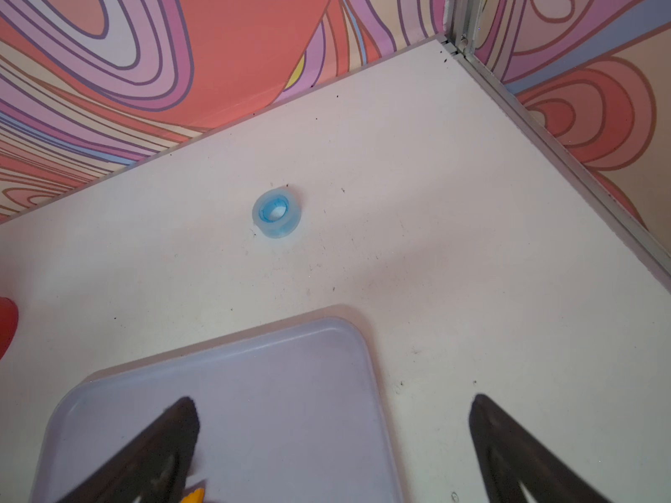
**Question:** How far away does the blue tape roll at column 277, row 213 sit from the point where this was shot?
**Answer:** The distance between the lens and the blue tape roll at column 277, row 213 is 13.2 inches.

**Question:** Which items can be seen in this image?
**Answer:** The image shows a translucent blue ring, a pale grey tray holding a partly visible orange item, part of a red object, a white surface, patterned panels, and two dark gripper fingers.

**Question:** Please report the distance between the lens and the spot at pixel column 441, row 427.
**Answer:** The spot at pixel column 441, row 427 has a depth from the camera of 8.5 inches.

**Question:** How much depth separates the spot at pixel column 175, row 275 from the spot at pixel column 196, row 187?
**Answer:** The range offset of the spot at pixel column 196, row 187 beyond the spot at pixel column 175, row 275 is 2.3 inches.

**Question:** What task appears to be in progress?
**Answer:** The task is not certain, but the gripper may be about to move an item into or out of the container on the table.

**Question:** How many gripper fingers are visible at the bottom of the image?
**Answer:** Two gripper fingers are visible.

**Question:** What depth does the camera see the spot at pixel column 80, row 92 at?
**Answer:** In this image, the depth of the spot at pixel column 80, row 92 is roughly 14.7 inches.

